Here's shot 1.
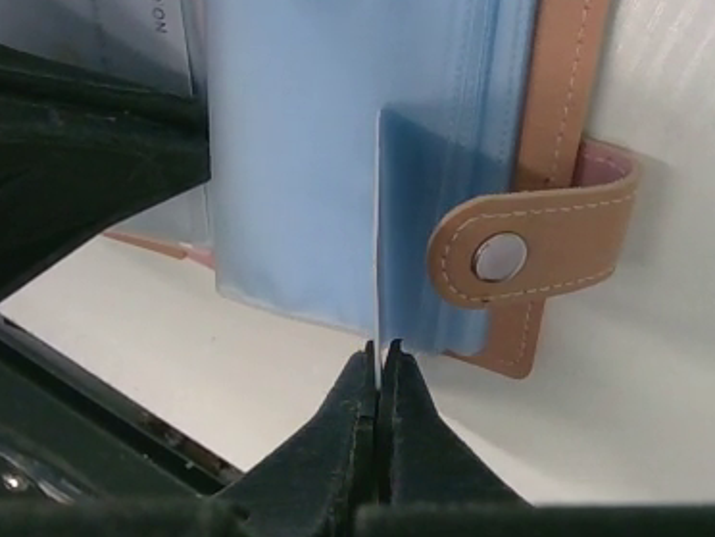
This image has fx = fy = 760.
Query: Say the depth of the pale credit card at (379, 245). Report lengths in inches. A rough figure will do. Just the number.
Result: 6
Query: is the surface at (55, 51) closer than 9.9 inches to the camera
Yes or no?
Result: Yes
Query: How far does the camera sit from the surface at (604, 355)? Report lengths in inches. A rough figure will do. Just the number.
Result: 6
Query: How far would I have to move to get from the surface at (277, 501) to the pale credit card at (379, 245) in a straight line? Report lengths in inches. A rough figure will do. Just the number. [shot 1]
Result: 3
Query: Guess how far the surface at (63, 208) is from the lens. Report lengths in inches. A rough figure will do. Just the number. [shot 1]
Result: 6
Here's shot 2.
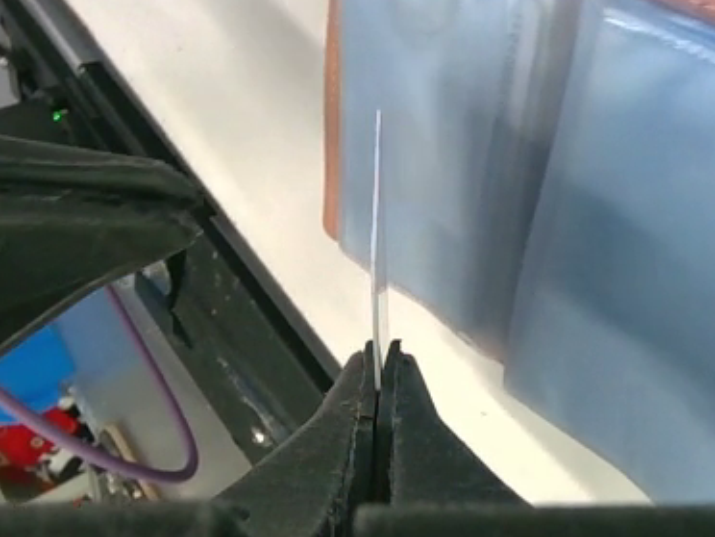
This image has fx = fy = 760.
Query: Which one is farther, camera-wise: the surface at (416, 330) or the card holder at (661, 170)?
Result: surface at (416, 330)
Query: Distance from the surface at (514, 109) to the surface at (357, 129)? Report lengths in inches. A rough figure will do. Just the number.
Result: 2
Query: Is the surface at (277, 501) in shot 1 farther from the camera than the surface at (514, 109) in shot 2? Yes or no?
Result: No
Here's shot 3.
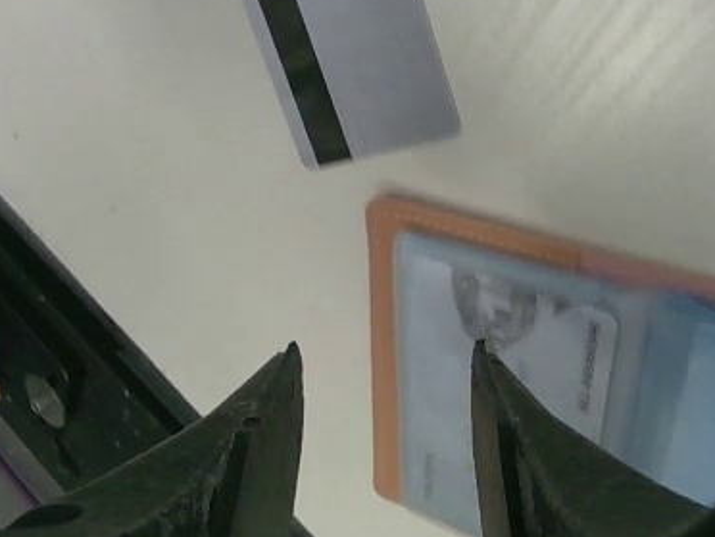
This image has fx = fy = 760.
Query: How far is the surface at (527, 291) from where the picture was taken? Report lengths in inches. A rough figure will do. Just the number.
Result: 7
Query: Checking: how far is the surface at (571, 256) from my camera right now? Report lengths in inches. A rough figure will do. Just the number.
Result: 7
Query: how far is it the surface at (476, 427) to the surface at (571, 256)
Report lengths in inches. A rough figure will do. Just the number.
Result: 2
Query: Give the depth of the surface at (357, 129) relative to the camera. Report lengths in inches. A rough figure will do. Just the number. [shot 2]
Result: 8
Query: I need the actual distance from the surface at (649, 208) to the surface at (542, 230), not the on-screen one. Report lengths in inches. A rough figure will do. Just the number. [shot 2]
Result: 1
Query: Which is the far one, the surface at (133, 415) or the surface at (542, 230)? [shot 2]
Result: surface at (133, 415)
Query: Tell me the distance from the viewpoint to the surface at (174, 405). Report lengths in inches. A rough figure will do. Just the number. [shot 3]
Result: 13
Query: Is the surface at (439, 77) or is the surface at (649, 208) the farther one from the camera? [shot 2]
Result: surface at (439, 77)
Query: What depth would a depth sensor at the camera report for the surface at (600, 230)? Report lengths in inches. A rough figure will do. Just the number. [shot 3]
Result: 6
